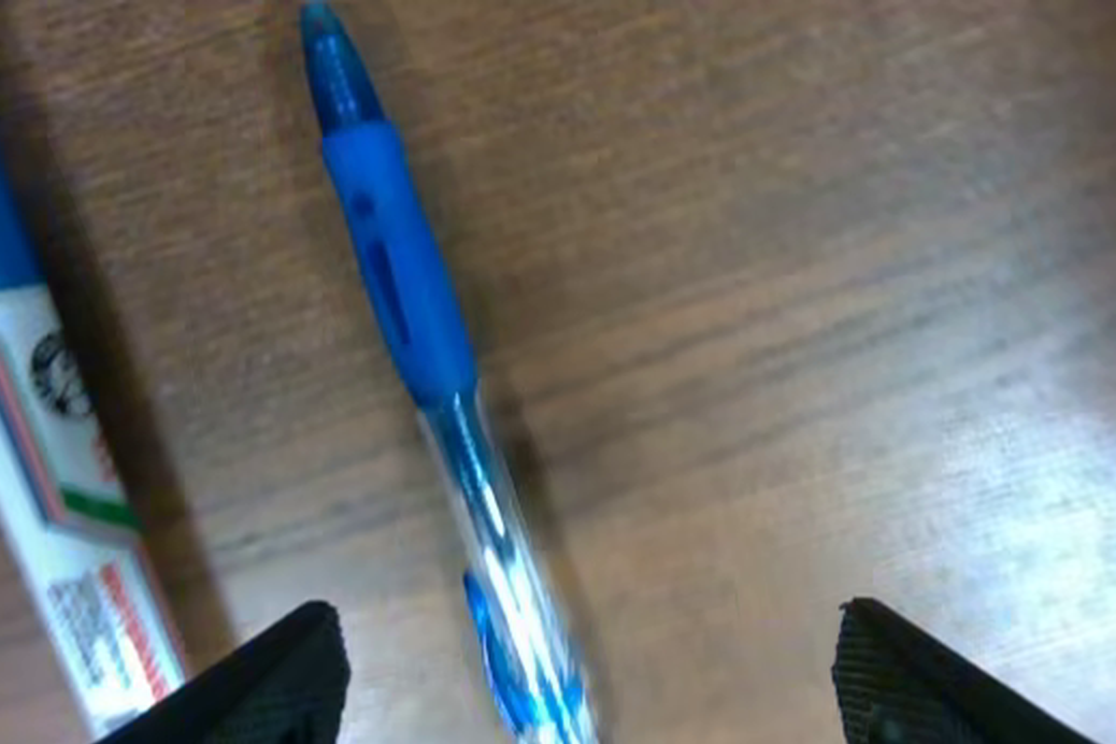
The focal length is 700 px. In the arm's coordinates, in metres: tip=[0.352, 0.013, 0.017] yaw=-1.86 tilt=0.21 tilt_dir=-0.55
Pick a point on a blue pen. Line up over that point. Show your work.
Blue pen: pixel (534, 669)
Going straight down, the gripper lands at: (583, 530)
Offset right in the image: about -0.009 m
Offset up in the image: about -0.022 m
Image right, in the arm's axes = (cos(yaw), sin(yaw)) = (cos(-1.86), sin(-1.86)) = (-0.285, -0.958)
Image up, in the arm's axes = (-sin(yaw), cos(yaw)) = (0.958, -0.285)
Move = offset right * image right + offset up * image up = -0.009 * (-0.285, -0.958) + (-0.022) * (0.958, -0.285) = (-0.019, 0.015) m
New position = tip + move = (0.352, 0.013) + (-0.019, 0.015) = (0.333, 0.028) m
Length of the move = sqrt((-0.019)^2 + 0.015^2) = 0.024 m
Lined up before moving (within 0.02 m)? 0.024 >= 0.02, so no
